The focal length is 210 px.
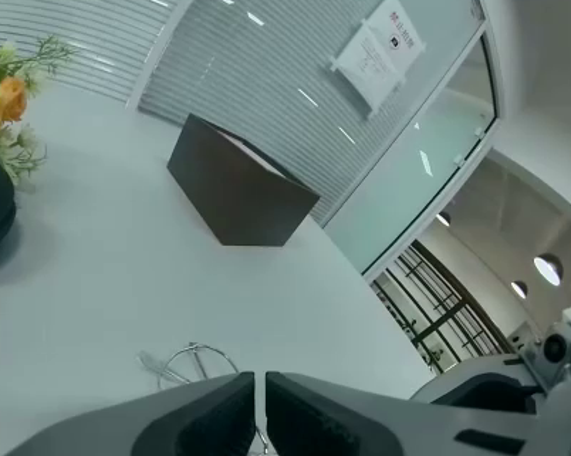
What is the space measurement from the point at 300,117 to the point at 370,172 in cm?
54.4

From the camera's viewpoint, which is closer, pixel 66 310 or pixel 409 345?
pixel 66 310

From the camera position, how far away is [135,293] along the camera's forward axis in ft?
0.39

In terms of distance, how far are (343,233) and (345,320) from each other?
1.30 metres

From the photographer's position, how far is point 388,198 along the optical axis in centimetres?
152.5

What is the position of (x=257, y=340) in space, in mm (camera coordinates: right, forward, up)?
(-21, 153, -88)

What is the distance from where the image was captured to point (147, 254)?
154 millimetres

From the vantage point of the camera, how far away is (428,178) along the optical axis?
5.281 feet

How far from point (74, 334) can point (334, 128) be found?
1076 millimetres

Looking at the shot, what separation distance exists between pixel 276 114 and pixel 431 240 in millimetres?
6284

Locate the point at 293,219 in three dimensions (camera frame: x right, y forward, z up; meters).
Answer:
(0.011, 0.303, 0.012)

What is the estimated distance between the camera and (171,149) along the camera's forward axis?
1.378ft

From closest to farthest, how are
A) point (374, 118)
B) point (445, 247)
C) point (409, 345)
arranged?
point (409, 345), point (374, 118), point (445, 247)

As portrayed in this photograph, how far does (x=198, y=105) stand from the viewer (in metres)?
0.67

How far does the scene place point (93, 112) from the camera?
1.155 ft

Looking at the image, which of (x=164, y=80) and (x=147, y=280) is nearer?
(x=147, y=280)

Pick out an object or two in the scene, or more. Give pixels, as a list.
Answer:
- glasses (189, 364)

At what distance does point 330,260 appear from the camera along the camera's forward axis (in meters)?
0.43
